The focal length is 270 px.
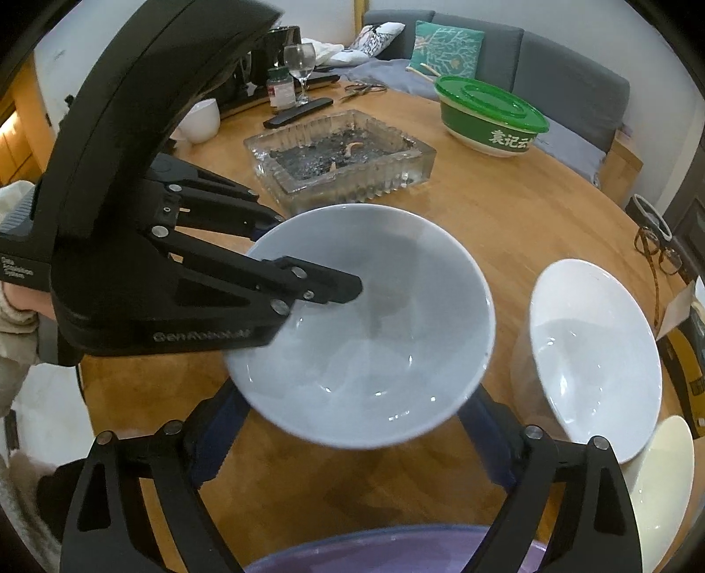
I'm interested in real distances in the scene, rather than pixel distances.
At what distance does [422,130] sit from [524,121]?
0.15 meters

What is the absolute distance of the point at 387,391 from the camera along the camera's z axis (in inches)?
5.11

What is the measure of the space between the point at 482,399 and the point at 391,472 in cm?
6.8

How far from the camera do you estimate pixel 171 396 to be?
0.14 metres

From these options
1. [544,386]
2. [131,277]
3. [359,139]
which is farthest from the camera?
[359,139]

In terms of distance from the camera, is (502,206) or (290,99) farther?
(290,99)

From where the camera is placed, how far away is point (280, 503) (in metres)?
0.11

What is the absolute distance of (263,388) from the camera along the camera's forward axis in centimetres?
9.9

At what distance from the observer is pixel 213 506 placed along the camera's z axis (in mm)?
105

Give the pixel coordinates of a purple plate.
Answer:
[395, 550]

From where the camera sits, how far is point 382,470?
12.1 cm

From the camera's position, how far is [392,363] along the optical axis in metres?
0.14

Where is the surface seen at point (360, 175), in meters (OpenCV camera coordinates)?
(0.007, -0.098, 0.197)

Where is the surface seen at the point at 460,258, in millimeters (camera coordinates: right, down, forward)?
(51, -20, 119)

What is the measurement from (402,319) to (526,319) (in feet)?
0.22

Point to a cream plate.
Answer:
(660, 480)

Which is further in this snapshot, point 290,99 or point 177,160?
point 290,99

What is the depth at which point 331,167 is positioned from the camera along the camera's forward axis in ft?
0.82

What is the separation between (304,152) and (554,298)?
0.28m
